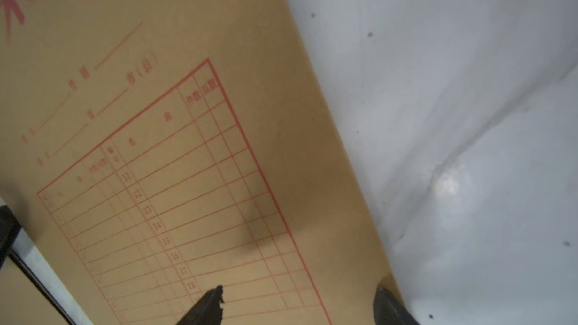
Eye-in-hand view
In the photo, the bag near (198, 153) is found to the left of the gripper.
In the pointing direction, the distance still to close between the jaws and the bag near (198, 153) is 0.035 m.
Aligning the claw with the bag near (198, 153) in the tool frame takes 0.049 m left and 0.052 m up.
